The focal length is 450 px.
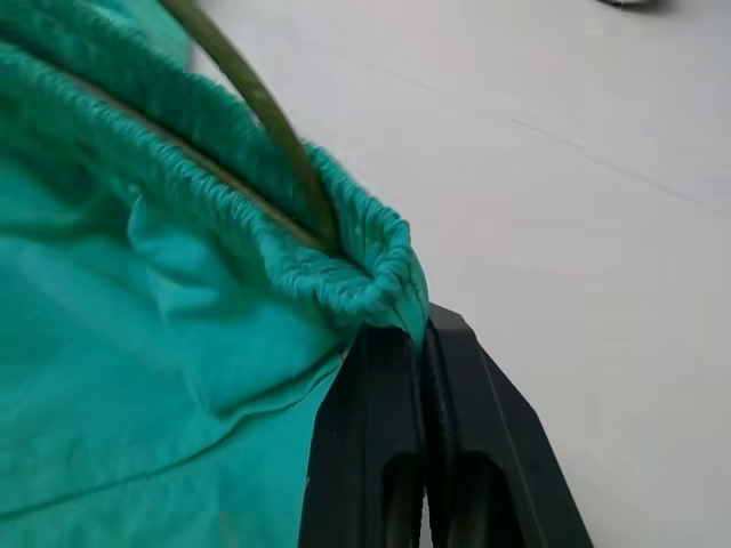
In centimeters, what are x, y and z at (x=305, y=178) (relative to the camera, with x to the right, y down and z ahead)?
(-1.0, -1.8, 8.2)

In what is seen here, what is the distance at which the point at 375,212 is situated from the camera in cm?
7.8

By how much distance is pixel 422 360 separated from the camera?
0.243 feet

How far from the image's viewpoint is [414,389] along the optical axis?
2.59 inches

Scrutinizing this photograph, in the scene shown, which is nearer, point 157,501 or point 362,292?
point 362,292

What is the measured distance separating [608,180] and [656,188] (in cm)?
3.0

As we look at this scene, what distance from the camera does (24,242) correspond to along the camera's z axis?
14.2 cm

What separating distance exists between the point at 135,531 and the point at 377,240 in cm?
10.1

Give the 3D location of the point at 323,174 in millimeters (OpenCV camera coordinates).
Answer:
(-7, -19, 83)

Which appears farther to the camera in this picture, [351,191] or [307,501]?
[351,191]

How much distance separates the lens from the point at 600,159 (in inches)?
11.03

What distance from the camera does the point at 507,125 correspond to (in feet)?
0.96

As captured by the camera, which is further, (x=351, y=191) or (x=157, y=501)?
(x=157, y=501)

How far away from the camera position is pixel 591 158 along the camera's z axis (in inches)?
11.02

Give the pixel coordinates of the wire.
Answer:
(257,109)

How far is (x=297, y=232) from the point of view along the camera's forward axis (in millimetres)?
86
